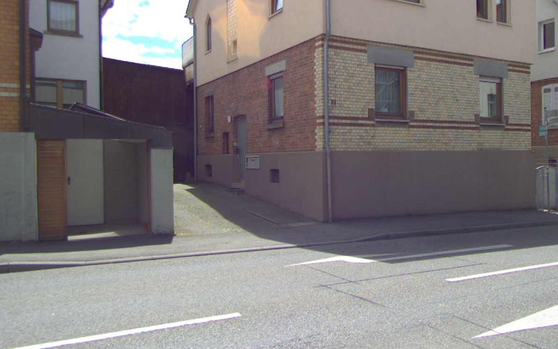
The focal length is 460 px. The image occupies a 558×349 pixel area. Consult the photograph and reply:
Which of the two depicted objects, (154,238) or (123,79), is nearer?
(154,238)

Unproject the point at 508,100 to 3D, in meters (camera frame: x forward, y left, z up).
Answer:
(15.14, -7.49, 2.31)

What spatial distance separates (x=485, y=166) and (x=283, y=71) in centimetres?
696

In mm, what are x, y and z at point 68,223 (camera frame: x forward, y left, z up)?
(10380, 4720, -1066)

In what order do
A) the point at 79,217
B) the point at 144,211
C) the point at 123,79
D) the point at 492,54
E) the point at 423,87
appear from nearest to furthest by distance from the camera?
the point at 144,211 < the point at 79,217 < the point at 423,87 < the point at 492,54 < the point at 123,79

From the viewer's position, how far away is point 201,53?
18.2 m

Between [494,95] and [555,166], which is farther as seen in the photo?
[555,166]

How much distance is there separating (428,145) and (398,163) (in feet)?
4.18

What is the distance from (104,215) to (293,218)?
14.8 ft

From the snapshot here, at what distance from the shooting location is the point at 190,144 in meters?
20.8

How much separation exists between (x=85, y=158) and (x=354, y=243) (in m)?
6.43

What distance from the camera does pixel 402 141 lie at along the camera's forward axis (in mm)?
12812

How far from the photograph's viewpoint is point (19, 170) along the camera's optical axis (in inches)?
319

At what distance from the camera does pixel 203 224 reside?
10299 mm

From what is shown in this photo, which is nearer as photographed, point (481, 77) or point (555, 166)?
point (481, 77)

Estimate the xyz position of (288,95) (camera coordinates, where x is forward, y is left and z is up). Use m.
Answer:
(12.61, -0.26, 2.08)

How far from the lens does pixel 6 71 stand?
804 cm

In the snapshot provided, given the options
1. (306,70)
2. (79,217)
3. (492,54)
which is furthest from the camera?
(492,54)

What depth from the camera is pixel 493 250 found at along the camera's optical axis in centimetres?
800

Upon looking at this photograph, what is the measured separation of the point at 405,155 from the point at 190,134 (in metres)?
11.0

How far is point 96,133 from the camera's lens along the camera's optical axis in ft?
29.0

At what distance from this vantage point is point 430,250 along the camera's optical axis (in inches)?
314

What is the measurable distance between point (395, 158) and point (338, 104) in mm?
2277
